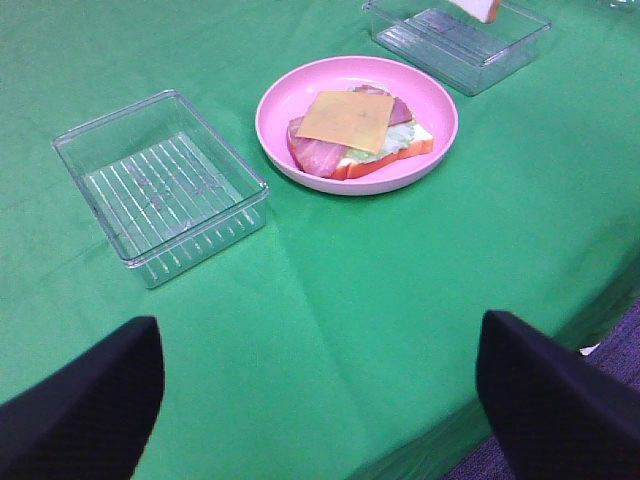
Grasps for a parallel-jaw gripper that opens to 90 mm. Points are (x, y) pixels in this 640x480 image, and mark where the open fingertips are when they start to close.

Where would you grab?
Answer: [[202, 172], [245, 150]]

